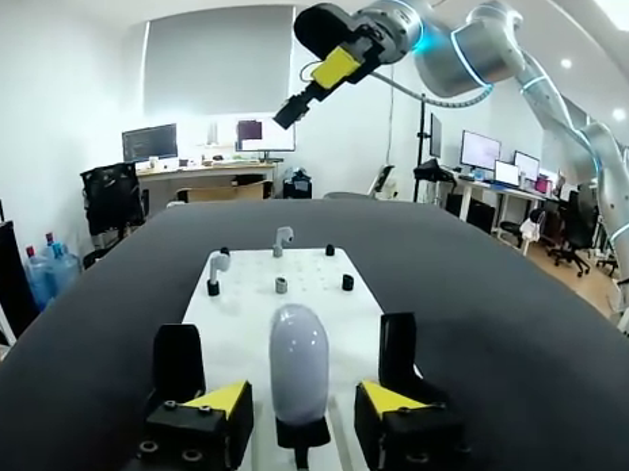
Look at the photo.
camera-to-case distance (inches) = 4
